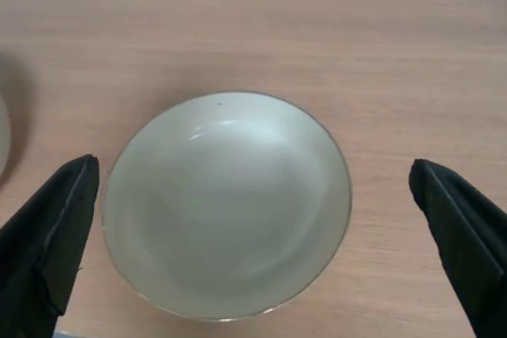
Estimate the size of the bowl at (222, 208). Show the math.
Actual size ≈ 14.0 cm
Endpoints: (138, 292), (312, 119)
Apparent size = √((312 − 138)² + (292 − 119)²) = 245 px
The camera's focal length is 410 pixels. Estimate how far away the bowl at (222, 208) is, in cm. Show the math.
Depth = focal length × actual size / apparent size = 410 × 14.0 / 245 = 23.4 cm
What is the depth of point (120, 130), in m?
0.285
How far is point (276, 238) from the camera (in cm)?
22.6
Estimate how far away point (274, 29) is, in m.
0.317
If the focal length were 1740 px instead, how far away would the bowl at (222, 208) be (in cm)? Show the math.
Depth = focal length × actual size / apparent size = 1740 × 14.0 / 245 = 99.4 cm
